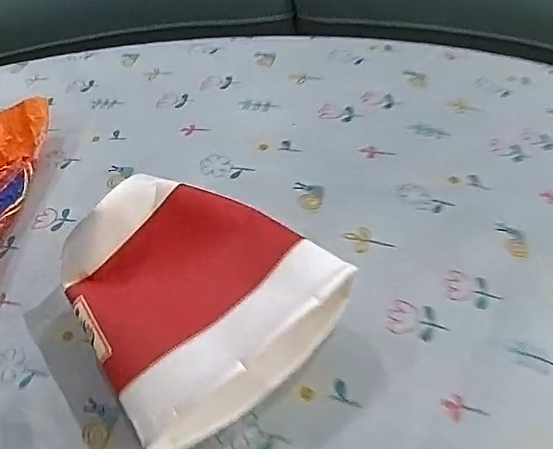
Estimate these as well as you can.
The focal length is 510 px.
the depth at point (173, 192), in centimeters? 18.5 centimeters
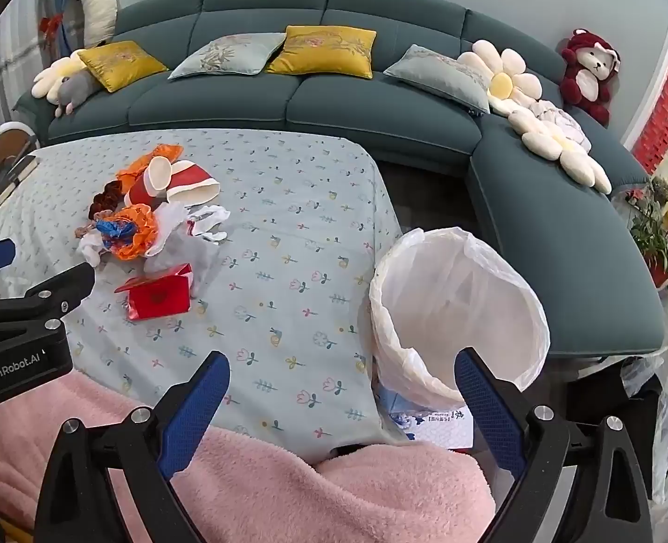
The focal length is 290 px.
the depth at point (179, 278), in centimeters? 31.1 centimeters
